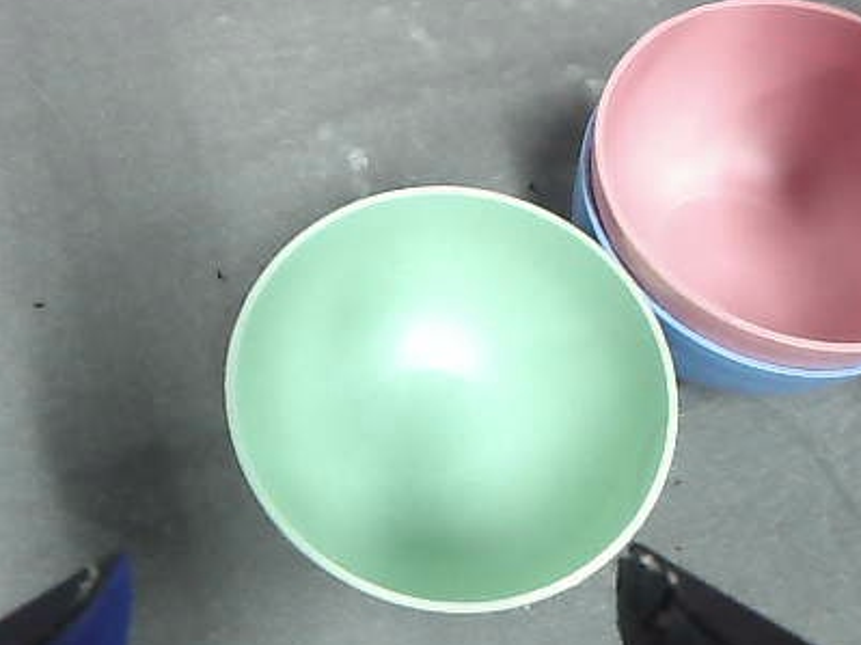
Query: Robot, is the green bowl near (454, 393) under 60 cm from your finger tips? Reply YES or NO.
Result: YES
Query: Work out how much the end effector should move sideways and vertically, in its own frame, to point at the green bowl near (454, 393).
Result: right: 3.1 cm, down: 7.0 cm
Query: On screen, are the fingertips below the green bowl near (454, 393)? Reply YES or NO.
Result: YES
